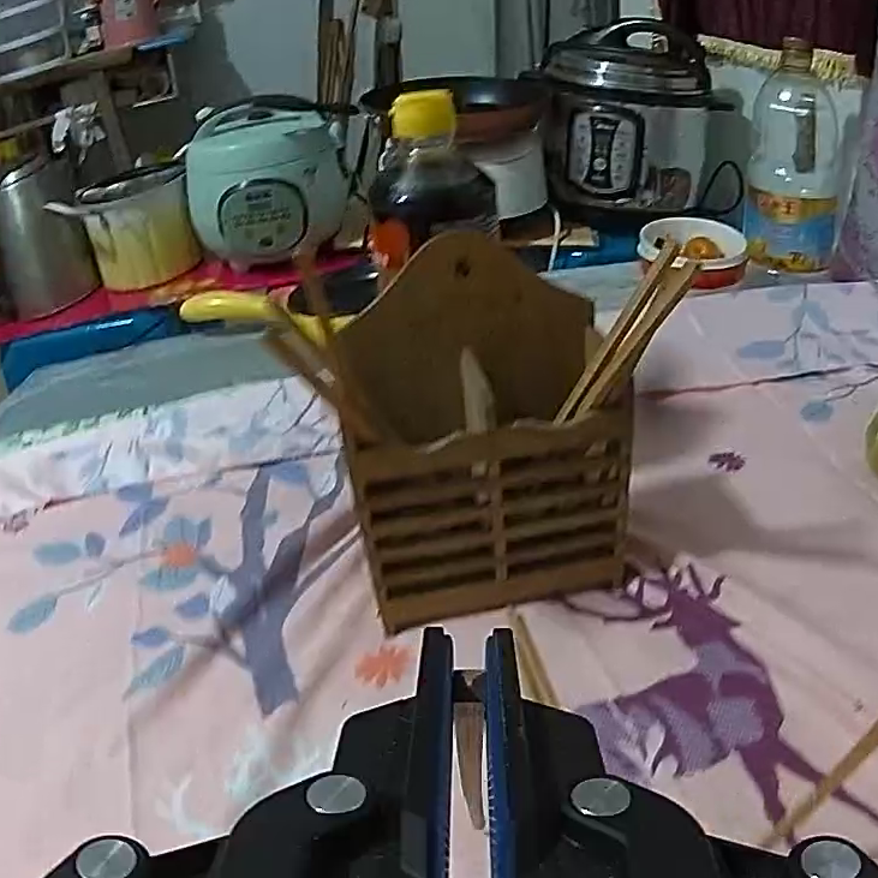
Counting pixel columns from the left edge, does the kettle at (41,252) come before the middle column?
yes

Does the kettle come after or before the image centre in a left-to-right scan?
before

